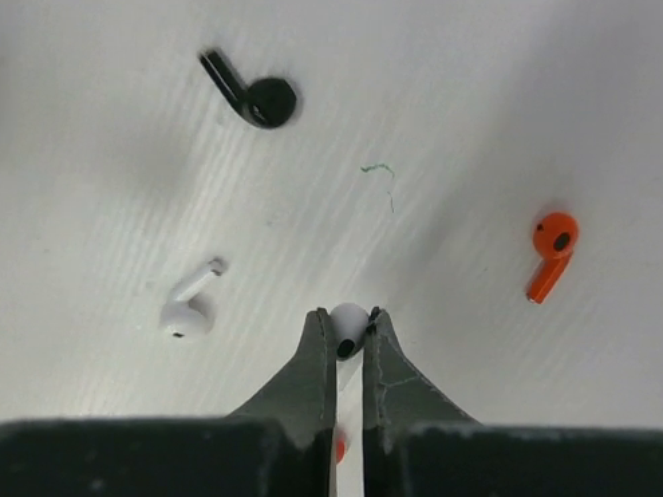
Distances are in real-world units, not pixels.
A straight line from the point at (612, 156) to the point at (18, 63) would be nineteen centimetres long.
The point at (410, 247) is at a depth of eighteen centimetres.
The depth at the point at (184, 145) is seventeen centimetres.
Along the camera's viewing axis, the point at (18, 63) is seventeen centimetres out.
